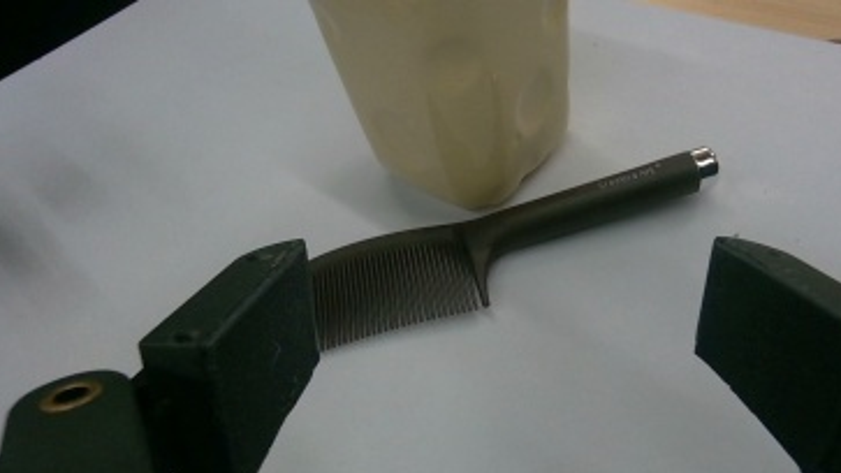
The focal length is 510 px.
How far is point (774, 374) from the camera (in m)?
0.084
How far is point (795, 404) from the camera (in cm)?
8.0
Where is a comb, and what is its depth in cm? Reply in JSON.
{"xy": [401, 279], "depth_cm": 22.8}
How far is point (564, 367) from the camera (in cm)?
19.6
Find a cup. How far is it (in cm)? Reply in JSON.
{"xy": [450, 63], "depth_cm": 17.7}
